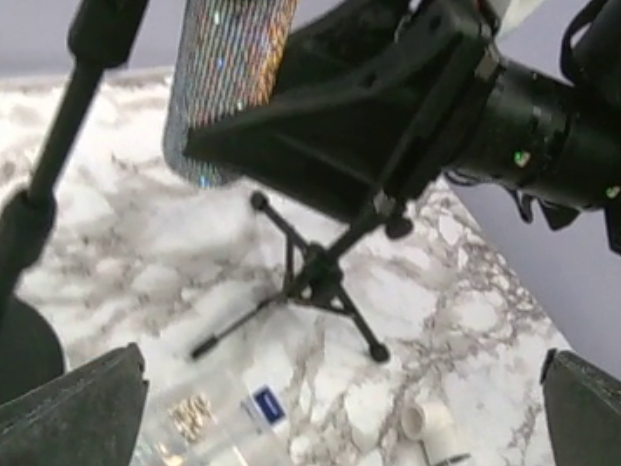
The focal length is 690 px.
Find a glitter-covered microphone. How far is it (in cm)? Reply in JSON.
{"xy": [232, 37], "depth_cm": 25.3}
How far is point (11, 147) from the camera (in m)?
0.504
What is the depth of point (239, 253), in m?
0.598
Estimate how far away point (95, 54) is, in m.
0.252
